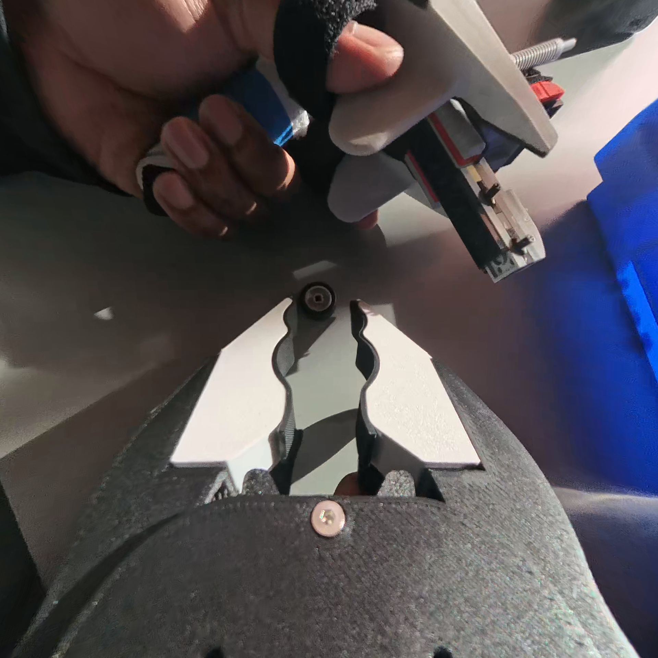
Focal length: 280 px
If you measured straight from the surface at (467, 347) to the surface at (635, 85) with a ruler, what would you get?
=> 0.258 m
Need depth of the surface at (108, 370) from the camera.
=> 0.144 m
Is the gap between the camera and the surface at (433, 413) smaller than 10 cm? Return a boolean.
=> true
